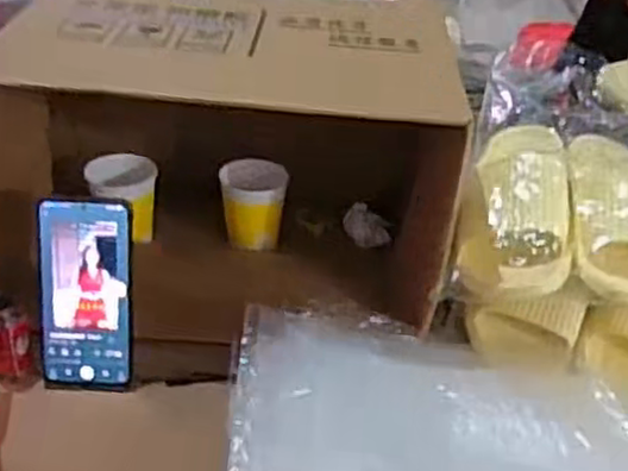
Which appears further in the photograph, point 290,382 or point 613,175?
point 613,175

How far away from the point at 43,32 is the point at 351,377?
39.0 centimetres

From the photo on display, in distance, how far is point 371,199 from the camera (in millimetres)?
888

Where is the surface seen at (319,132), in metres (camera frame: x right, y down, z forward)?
(0.006, -0.110, 0.880)

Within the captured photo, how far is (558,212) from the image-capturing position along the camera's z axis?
68.7 centimetres

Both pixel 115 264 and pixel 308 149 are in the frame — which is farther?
pixel 308 149

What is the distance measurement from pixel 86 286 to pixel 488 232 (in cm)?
34.2

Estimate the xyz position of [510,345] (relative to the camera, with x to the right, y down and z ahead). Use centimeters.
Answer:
(17.4, 9.7, 71.5)

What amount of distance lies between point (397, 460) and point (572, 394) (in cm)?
16.4

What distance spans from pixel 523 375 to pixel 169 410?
295mm

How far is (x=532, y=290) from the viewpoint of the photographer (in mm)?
667

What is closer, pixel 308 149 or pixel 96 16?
pixel 96 16

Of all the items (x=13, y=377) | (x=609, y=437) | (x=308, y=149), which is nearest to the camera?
(x=609, y=437)

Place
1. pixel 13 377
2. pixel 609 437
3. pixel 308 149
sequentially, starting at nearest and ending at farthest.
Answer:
pixel 609 437
pixel 13 377
pixel 308 149

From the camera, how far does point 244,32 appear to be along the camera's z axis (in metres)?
0.745

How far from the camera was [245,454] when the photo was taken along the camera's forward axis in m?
0.575

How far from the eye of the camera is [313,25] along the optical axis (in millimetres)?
788

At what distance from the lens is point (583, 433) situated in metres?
0.626

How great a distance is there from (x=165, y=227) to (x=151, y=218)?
0.021m

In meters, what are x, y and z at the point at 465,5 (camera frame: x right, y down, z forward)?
(0.503, -0.763, 2.712)

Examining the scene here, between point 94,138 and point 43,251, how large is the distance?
31.8 cm

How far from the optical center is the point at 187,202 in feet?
2.891

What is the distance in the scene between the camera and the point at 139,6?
2.554 feet
